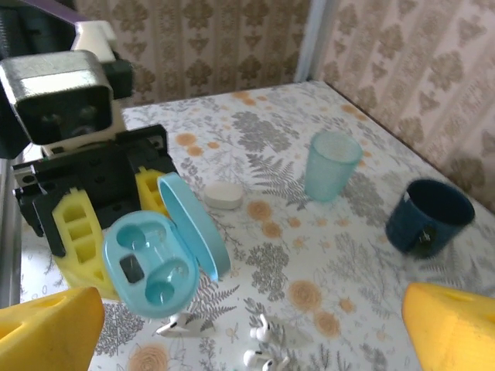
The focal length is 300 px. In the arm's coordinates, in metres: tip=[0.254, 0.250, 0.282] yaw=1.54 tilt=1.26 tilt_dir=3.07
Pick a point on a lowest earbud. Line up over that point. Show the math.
Lowest earbud: at (250, 359)
Where the gripper would land: below the picture
Error right in the picture ≈ 0.029 m
Error up in the picture ≈ 0.060 m
Picture right, in the arm's axes = (cos(yaw), sin(yaw)) = (cos(1.54), sin(1.54)) = (0.031, 1.000)
Picture up, in the arm's axes = (-sin(yaw), cos(yaw)) = (-1.000, 0.031)
Move = error right × picture right + error up × picture up = 0.029 × (0.031, 1.000) + 0.060 × (-1.000, 0.031) = (-0.059, 0.031) m
Goal = tip + move = (0.254, 0.250) + (-0.059, 0.031) = (0.195, 0.281) m
Distance to move = √((-0.059)² + 0.031²) = 0.067 m
Lined up before the move (within 0.02 m)? 0.067 ≥ 0.02, so no
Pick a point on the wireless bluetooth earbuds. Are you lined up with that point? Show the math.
Wireless bluetooth earbuds: at (261, 330)
Where the gripper would land: below the picture
Error right in the picture ≈ 0.042 m
Error up in the picture ≈ 0.088 m
Picture right, in the arm's axes = (cos(yaw), sin(yaw)) = (cos(1.54), sin(1.54)) = (0.031, 1.000)
Picture up, in the arm's axes = (-sin(yaw), cos(yaw)) = (-1.000, 0.031)
Move = error right × picture right + error up × picture up = 0.042 × (0.031, 1.000) + 0.088 × (-1.000, 0.031) = (-0.087, 0.045) m
Goal = tip + move = (0.254, 0.250) + (-0.087, 0.045) = (0.167, 0.295) m
Distance to move = √((-0.087)² + 0.045²) = 0.098 m
Lined up (within 0.02 m)? 0.098 ≥ 0.02, so no
